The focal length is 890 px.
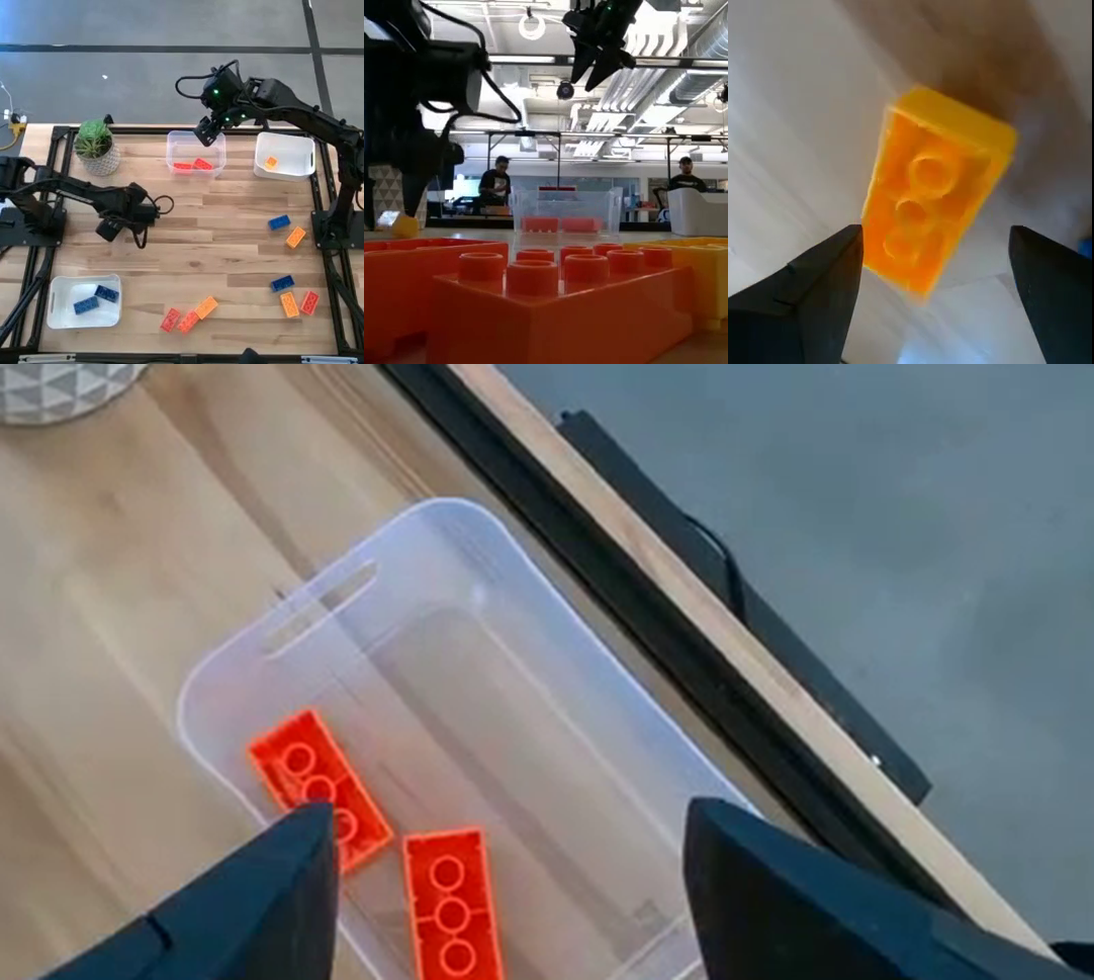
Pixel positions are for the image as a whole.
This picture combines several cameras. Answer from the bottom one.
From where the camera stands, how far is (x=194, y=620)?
0.396 m

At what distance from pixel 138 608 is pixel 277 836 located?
1.137ft

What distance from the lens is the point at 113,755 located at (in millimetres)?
372

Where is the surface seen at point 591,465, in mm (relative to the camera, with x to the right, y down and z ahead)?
(19, -99, 433)

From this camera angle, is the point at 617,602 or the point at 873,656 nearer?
the point at 617,602

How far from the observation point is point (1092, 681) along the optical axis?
1.374 metres

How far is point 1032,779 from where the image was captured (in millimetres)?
1317

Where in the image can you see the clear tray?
[448,630]

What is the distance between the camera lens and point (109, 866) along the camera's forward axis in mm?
359

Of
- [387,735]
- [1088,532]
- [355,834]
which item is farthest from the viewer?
[1088,532]

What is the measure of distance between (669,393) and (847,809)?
3.814ft

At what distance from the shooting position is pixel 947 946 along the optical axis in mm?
72

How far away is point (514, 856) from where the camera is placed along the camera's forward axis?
15.00 inches

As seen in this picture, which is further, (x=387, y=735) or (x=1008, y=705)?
(x=1008, y=705)

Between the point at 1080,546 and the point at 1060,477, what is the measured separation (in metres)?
0.115

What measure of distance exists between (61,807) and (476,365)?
283 millimetres

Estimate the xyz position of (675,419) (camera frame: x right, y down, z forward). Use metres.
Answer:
(0.194, -0.395, 1.424)

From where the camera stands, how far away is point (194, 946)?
6.6 centimetres
